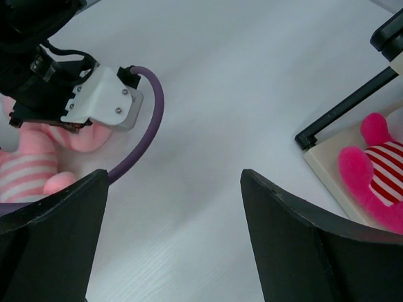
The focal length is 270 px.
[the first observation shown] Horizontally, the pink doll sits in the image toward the right.
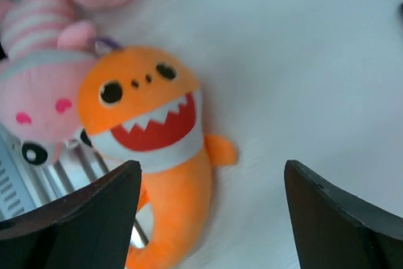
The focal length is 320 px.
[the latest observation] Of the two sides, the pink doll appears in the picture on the left.
